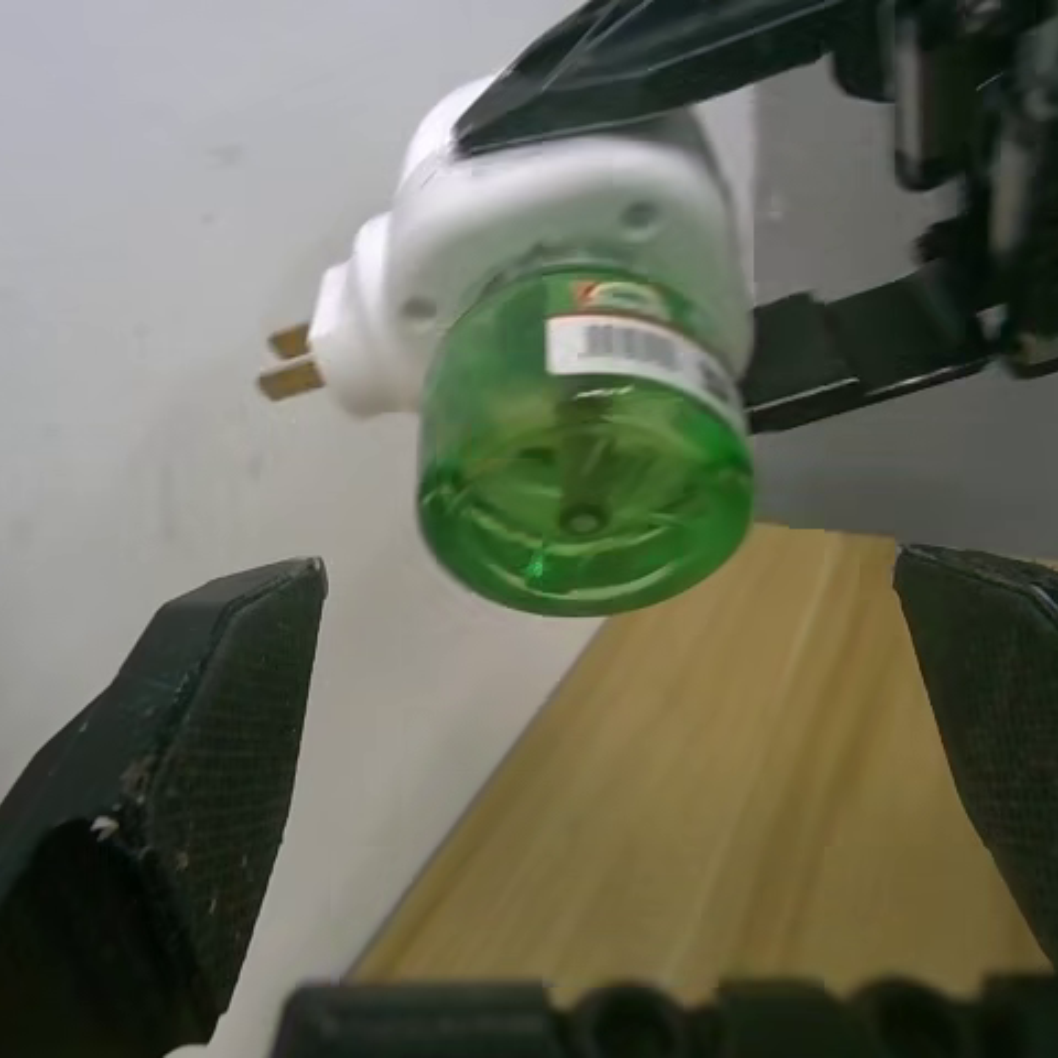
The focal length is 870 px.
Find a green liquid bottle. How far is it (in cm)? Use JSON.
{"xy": [583, 439], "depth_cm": 10.1}
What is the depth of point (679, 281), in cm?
12.0
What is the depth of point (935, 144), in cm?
13.6
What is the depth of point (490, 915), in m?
0.321
